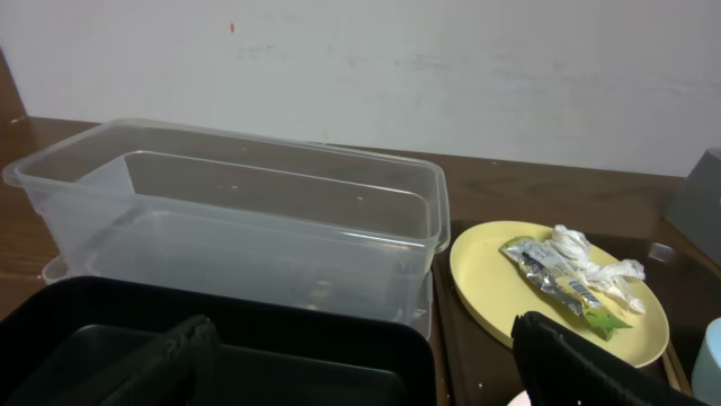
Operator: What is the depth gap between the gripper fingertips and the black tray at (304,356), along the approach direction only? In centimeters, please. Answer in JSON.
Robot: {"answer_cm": 12.0}
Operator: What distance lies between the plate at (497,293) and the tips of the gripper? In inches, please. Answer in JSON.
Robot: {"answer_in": 10.9}
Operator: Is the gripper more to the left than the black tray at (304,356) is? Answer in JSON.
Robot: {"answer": false}
